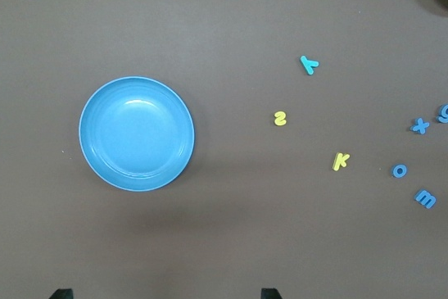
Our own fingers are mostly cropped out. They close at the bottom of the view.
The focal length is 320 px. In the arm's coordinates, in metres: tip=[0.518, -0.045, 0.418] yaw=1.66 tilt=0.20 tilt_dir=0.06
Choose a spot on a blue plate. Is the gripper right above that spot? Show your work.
Blue plate: at (135, 127)
Spot straight below the gripper: (183, 145)
Offset right in the picture: about -0.084 m
Offset up in the picture: about 0.032 m
Picture right, in the arm's axes = (cos(yaw), sin(yaw)) = (cos(1.66), sin(1.66)) = (-0.089, 0.996)
Picture up, in the arm's axes = (-sin(yaw), cos(yaw)) = (-0.996, -0.089)
Move = offset right * picture right + offset up * picture up = -0.084 * (-0.089, 0.996) + 0.032 * (-0.996, -0.089) = (-0.024, -0.087) m
New position = tip + move = (0.518, -0.045) + (-0.024, -0.087) = (0.494, -0.132) m
Length of the move = sqrt((-0.024)^2 + (-0.087)^2) = 0.090 m
Lined up (within 0.02 m)? 0.090 >= 0.02, so no
